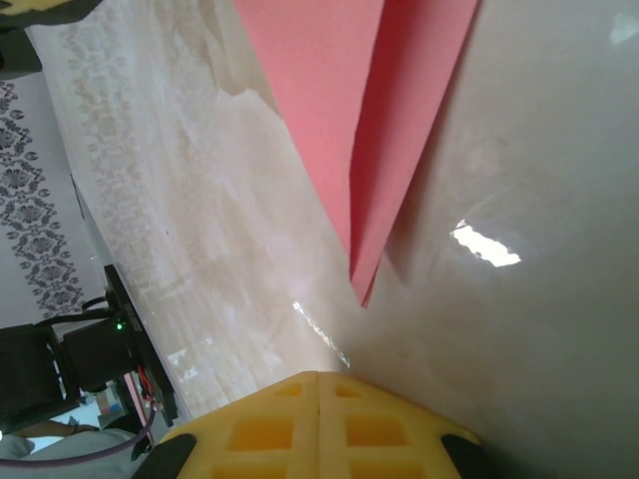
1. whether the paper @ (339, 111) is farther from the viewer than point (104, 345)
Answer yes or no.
No.
